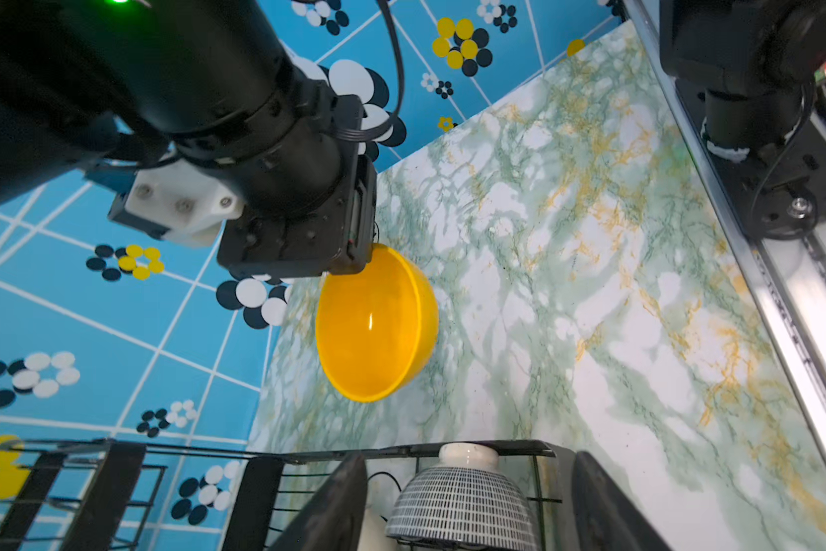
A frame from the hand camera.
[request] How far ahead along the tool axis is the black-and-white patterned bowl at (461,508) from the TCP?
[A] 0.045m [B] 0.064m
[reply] B
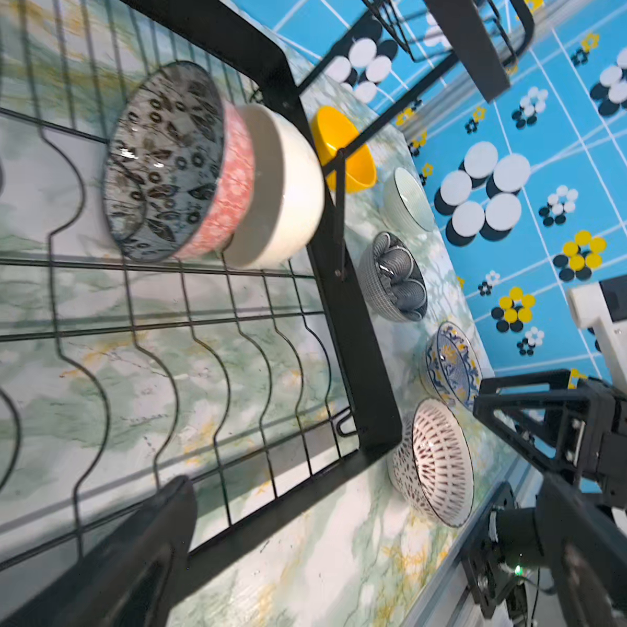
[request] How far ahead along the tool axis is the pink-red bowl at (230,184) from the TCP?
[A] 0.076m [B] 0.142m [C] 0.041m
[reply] B
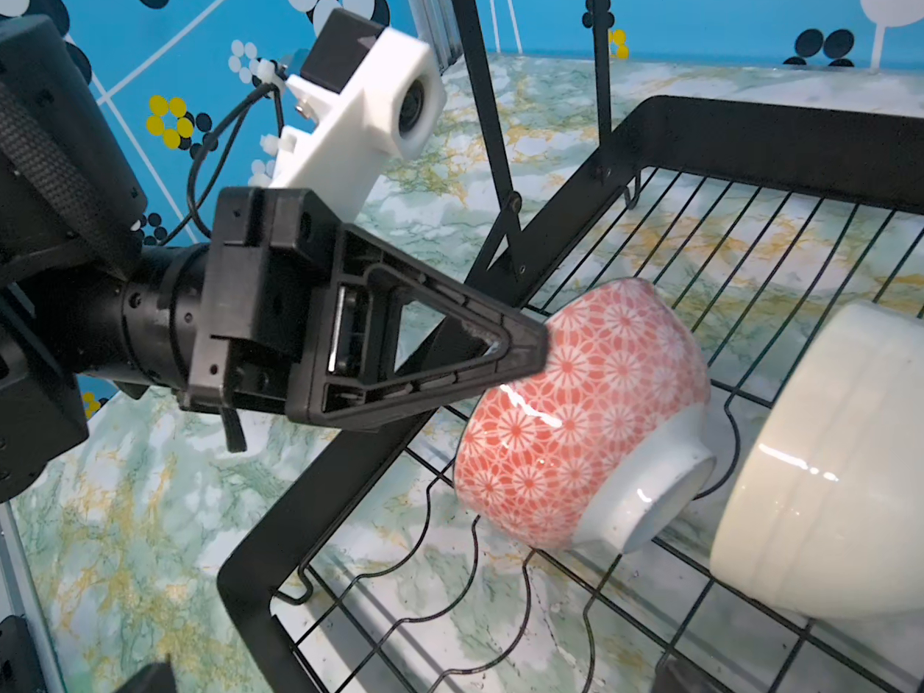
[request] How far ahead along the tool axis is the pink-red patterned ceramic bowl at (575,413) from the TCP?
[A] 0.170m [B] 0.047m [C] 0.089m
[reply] C
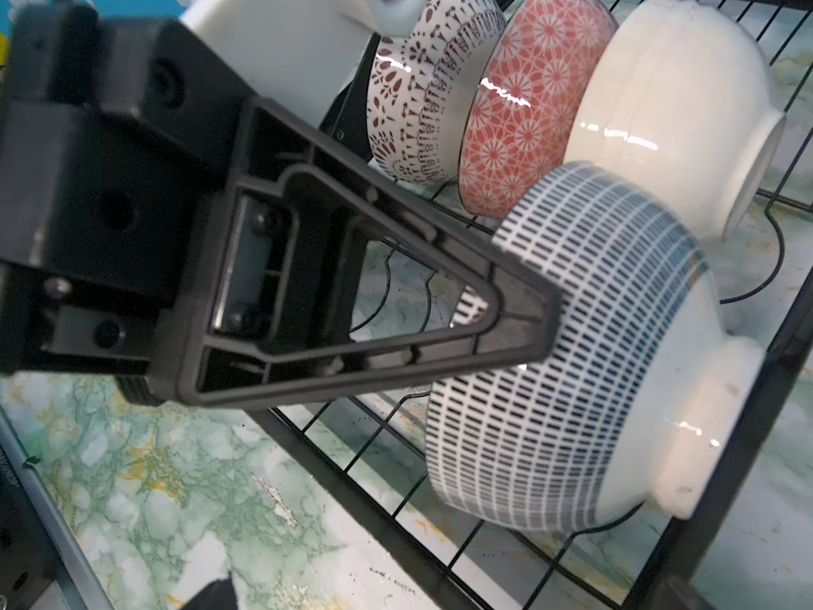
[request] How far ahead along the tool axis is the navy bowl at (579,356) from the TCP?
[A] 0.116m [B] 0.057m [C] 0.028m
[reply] C
